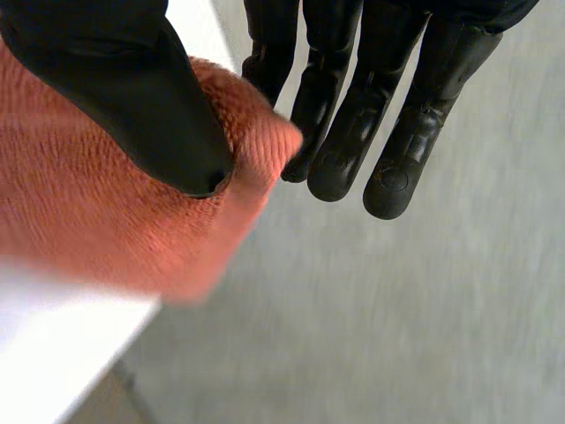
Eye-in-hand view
Question: Checking: how far is the spot at column 357, row 226 from the spot at column 351, row 212?
a. 0.013 meters
b. 0.019 meters
c. 0.029 meters
d. 0.008 meters
Answer: c. 0.029 meters

Question: What is the Euclidean distance between the spot at column 536, row 66 and the spot at column 531, row 45?
a. 0.014 meters
b. 0.061 meters
c. 0.030 meters
d. 0.127 meters
Answer: c. 0.030 meters

Question: in the picture how much farther away the spot at column 438, row 180 is than the spot at column 536, row 66
a. 0.037 meters
b. 0.146 meters
c. 0.058 meters
d. 0.092 meters
Answer: d. 0.092 meters

Question: If I'm looking through this camera, how far away is the spot at column 357, row 226?
a. 0.630 meters
b. 1.605 meters
c. 1.006 meters
d. 0.395 meters
Answer: a. 0.630 meters

Question: Which one is more distant from the lens: the spot at column 351, row 212 or the spot at column 494, row 162?
a. the spot at column 494, row 162
b. the spot at column 351, row 212
Answer: b. the spot at column 351, row 212

Question: When you look at this picture and think about how far things are from the camera, which would you say is nearer, the spot at column 531, row 45 or the spot at column 551, row 255?
a. the spot at column 551, row 255
b. the spot at column 531, row 45
Answer: b. the spot at column 531, row 45

